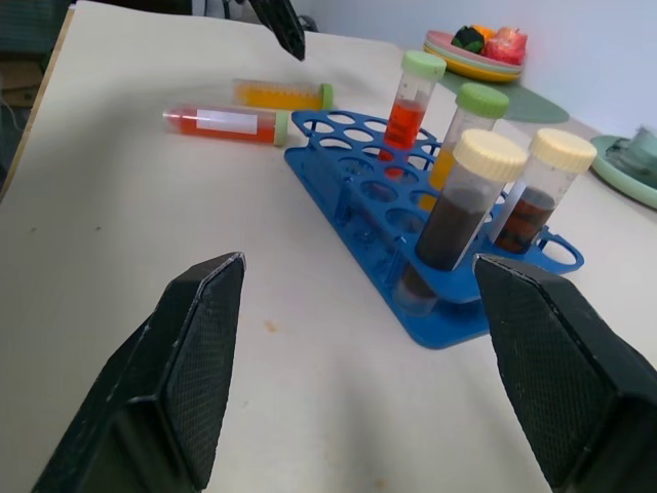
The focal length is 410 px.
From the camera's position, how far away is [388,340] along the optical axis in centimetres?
24.6

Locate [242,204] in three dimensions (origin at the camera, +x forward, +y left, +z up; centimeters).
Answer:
(32.0, 6.5, 3.3)

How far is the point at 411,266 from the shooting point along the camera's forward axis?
0.821 ft

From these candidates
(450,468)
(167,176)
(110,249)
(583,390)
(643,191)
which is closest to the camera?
(583,390)

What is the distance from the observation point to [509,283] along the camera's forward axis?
8.5cm

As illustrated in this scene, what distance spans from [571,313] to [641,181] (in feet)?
1.78

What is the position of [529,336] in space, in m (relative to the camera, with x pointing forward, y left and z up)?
(0.077, -0.039, -0.017)

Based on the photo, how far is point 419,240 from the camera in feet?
0.79

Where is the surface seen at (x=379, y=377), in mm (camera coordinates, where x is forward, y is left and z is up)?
(223, -29, -72)

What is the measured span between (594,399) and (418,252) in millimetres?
183

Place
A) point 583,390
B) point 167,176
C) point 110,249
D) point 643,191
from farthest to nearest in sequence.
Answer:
point 643,191, point 167,176, point 110,249, point 583,390

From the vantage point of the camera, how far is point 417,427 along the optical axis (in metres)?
0.20

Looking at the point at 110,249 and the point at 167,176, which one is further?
the point at 167,176

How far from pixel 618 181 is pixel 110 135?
56.2 cm

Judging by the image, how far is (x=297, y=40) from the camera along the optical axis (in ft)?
1.35

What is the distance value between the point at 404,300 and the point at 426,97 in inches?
6.78

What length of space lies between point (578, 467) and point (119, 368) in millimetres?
73

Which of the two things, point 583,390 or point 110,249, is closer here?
point 583,390

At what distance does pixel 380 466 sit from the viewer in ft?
0.61

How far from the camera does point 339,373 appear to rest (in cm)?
22.0

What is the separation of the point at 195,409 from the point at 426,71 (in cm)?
30.7

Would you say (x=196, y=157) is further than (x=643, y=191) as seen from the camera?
No

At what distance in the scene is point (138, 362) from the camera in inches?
2.38
